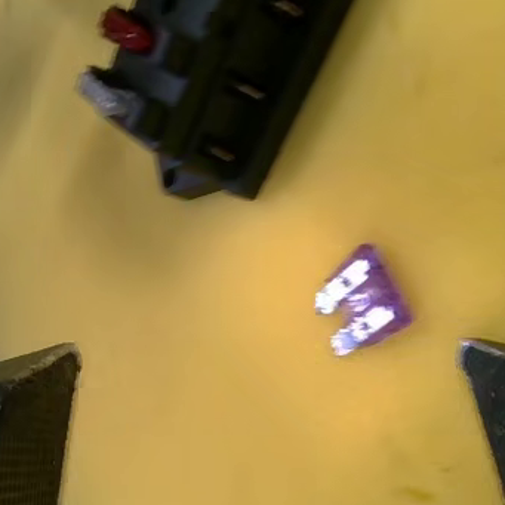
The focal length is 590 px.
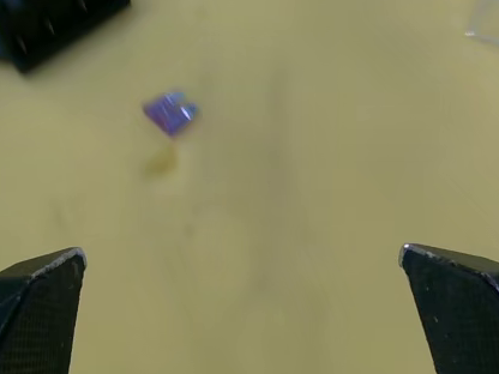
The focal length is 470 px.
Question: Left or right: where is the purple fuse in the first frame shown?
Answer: right

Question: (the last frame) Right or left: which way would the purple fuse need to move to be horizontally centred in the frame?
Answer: right

